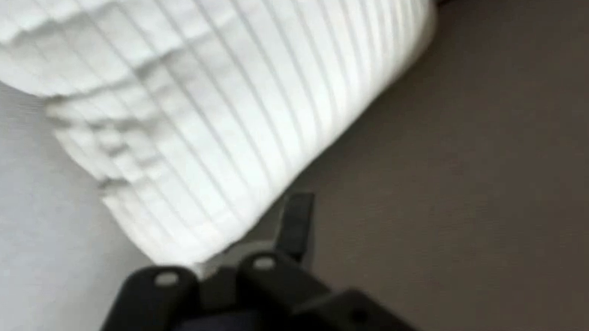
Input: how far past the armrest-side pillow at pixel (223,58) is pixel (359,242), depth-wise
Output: ~3.3 inches
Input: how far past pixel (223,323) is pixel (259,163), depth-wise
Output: ~7.7 inches
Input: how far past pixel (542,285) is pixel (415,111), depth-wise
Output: ~3.5 inches
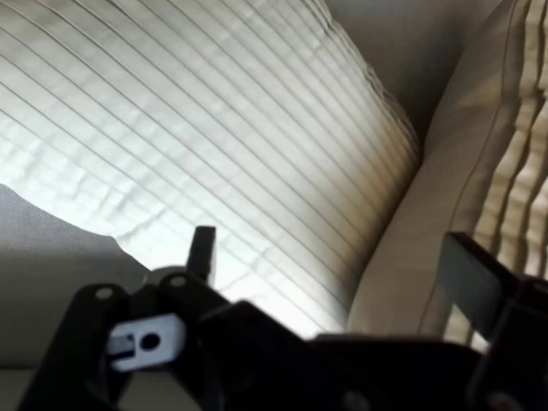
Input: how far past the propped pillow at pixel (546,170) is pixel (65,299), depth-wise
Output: ~2.1 inches
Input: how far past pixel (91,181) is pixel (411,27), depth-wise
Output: ~8.2 inches
